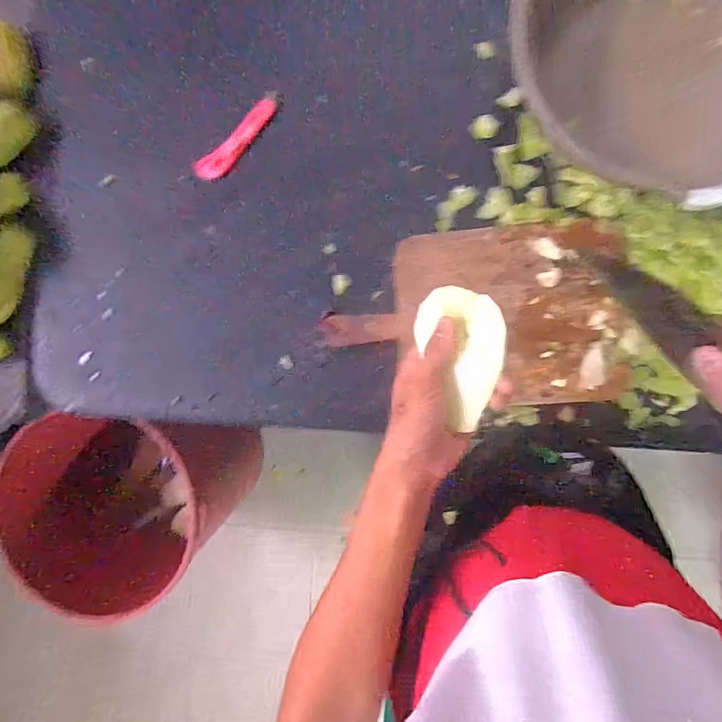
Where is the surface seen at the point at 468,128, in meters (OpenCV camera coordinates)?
(0.147, -0.317, 0.616)

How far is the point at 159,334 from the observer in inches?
28.71

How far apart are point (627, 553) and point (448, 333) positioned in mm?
257

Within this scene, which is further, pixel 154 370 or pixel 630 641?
pixel 154 370

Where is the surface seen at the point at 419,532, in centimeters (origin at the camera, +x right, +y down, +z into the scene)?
(4.7, 14.0, 36.9)

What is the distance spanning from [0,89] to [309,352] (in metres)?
0.620

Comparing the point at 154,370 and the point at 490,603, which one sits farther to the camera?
the point at 154,370

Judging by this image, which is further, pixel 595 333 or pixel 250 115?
pixel 250 115

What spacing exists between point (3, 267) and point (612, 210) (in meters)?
0.864

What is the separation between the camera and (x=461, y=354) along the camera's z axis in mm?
352

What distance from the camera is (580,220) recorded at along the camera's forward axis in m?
0.573

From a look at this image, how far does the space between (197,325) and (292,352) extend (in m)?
0.181

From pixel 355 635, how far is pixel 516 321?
416mm

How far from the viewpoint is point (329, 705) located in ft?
1.059

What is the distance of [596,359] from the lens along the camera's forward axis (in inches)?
22.73

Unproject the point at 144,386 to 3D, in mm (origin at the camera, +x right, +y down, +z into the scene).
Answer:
(-341, 40, 712)

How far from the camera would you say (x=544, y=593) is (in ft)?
0.971

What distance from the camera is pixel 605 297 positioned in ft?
1.849

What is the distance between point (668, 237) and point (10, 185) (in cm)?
94.6

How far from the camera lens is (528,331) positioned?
23.26 inches

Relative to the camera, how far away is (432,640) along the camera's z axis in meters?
0.366

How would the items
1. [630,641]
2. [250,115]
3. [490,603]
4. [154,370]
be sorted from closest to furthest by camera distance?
1. [630,641]
2. [490,603]
3. [250,115]
4. [154,370]

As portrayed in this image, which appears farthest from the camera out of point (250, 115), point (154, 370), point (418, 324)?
point (154, 370)
